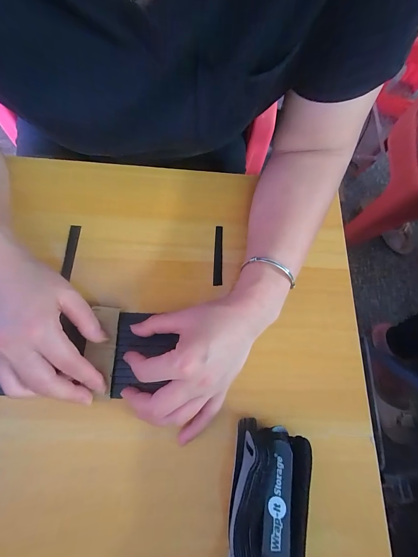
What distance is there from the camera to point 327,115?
0.777 feet

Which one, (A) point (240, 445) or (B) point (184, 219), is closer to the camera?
(A) point (240, 445)

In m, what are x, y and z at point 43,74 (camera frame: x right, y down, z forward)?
(-0.125, -0.154, 0.193)

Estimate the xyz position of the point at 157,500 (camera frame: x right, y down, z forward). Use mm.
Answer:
(-55, 240, 277)

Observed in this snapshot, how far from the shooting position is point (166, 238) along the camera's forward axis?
30.0cm

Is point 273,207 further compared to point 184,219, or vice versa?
point 184,219

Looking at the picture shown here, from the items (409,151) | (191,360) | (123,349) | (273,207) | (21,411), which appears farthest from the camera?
(409,151)

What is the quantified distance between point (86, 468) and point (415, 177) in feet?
2.880

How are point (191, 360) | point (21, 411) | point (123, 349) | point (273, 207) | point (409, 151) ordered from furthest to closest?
point (409, 151), point (21, 411), point (273, 207), point (123, 349), point (191, 360)

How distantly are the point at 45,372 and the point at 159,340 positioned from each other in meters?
0.093

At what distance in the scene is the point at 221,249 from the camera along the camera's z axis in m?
0.297

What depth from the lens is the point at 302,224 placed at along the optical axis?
259mm

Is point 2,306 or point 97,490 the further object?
point 97,490

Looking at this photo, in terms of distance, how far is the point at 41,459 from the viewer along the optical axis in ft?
0.933

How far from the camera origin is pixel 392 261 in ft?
2.840

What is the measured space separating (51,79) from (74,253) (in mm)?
153

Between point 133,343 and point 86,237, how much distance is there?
13.3cm

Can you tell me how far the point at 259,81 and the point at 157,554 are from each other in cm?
43.7

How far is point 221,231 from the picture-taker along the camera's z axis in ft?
0.994

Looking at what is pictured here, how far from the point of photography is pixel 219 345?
0.714ft

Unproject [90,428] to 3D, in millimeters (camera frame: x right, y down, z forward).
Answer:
(-143, 181, 310)

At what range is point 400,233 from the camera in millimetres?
867

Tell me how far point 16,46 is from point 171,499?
0.421 m
